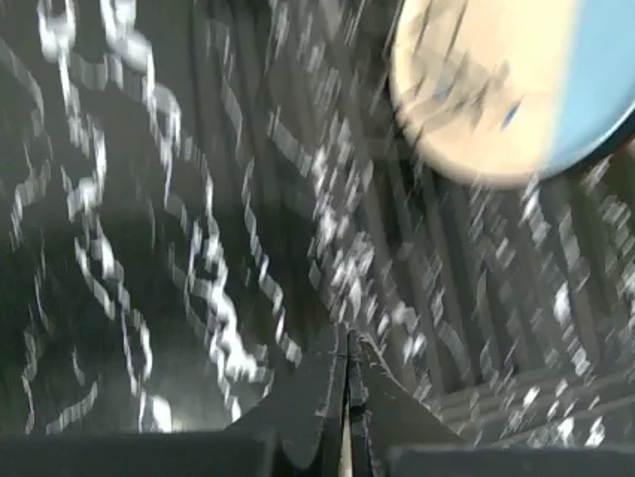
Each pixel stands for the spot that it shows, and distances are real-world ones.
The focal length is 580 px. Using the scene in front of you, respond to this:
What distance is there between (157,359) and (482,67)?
29.3 cm

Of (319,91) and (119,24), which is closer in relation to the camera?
(119,24)

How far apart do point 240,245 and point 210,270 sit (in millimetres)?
27

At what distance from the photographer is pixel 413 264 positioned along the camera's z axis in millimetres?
451

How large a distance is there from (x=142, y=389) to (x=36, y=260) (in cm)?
9.3

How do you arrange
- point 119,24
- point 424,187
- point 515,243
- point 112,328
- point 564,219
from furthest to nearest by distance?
point 564,219 > point 515,243 > point 424,187 > point 119,24 > point 112,328

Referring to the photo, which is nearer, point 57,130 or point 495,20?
point 57,130

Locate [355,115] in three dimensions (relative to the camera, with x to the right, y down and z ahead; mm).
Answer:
(30, -96, 459)

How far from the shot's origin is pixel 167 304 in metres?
0.36

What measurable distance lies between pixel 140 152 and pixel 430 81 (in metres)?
0.21

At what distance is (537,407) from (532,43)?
29.3 cm

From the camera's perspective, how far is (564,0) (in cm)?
38.8

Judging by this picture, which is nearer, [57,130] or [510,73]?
[57,130]

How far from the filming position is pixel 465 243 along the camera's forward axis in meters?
0.48

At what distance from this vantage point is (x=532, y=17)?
0.40 meters

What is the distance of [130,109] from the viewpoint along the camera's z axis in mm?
376

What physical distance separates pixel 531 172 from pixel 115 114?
28.3 cm

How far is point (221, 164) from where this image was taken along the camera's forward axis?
396 mm

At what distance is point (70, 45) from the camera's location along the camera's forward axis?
368mm

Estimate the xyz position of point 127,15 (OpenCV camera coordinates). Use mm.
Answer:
(-122, -143, 390)

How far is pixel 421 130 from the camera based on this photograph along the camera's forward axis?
450mm

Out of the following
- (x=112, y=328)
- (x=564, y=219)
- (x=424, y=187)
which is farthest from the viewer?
(x=564, y=219)

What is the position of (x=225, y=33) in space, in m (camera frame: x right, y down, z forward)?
(-0.064, -0.144, 0.421)
